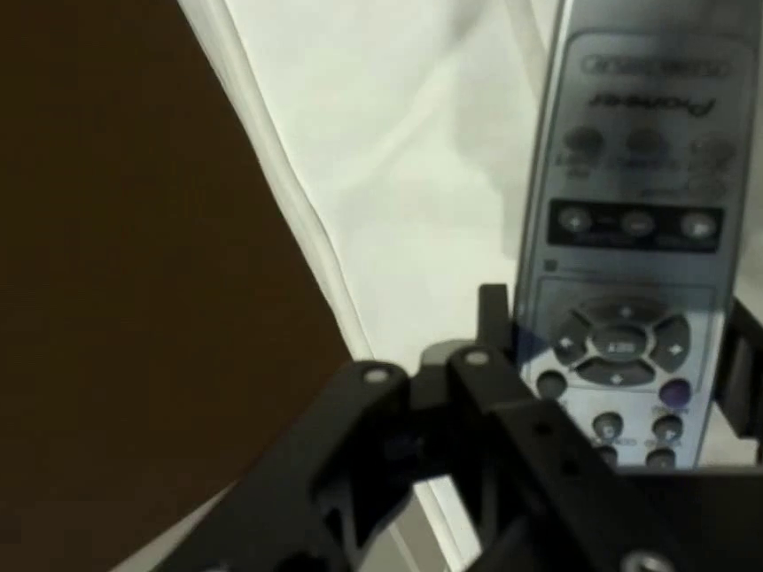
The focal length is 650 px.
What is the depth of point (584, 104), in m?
0.130
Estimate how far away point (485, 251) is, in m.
0.210
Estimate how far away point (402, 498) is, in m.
0.119
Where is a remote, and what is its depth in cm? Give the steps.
Position in the image: (642, 154)
Edge pixels: (530, 181), (743, 208)
Size in pixels = √((743 - 530)² + (208 - 181)²) = 215 px
Real size ≈ 4.4 cm
Depth = focal length · real size / size in pixels = 650 · 4.4 / 215 = 13.3 cm
